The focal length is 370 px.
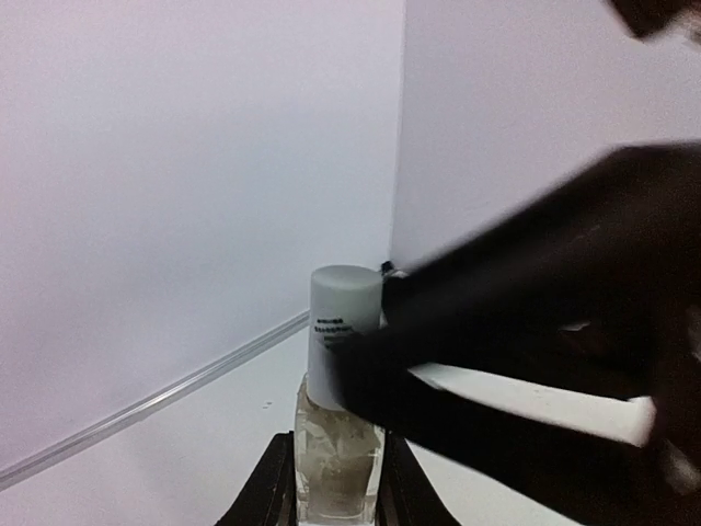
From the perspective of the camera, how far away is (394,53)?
0.696m

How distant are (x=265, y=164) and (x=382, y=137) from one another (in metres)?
0.310

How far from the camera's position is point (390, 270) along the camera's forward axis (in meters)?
0.907

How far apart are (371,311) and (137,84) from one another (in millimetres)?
441

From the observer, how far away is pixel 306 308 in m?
0.763

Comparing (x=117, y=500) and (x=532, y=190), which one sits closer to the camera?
(x=117, y=500)

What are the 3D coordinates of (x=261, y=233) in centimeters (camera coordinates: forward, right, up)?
(60.4, -13.1, 3.6)

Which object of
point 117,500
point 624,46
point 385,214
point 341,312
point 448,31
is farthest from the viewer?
point 385,214

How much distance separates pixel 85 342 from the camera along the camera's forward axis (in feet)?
1.372

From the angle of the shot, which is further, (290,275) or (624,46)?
(290,275)

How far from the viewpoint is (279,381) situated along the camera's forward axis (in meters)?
0.562

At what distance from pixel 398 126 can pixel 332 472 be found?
0.784 meters

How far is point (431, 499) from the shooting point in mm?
60

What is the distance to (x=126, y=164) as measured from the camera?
0.396 meters

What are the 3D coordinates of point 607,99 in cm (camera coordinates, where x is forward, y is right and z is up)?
(46.5, 43.5, 25.6)

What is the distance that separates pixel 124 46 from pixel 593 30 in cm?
68.0

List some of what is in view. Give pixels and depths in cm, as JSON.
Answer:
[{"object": "small polish bottle", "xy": [338, 444], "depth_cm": 7.8}]

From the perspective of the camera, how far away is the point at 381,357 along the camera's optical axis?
0.068 metres
